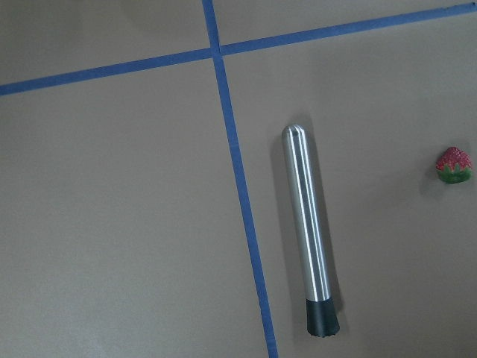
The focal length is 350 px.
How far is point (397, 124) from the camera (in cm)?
35.1
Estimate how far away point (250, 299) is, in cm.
35.8
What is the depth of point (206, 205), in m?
0.35
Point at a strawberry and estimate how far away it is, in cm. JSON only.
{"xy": [455, 164], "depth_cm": 33.3}
